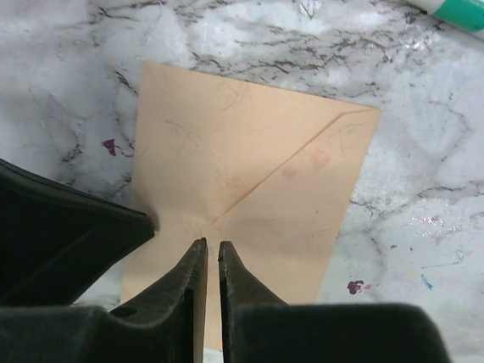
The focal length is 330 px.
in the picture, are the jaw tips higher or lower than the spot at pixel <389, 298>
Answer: higher
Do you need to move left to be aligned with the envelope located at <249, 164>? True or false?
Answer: false
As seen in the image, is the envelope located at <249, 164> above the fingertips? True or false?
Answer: true
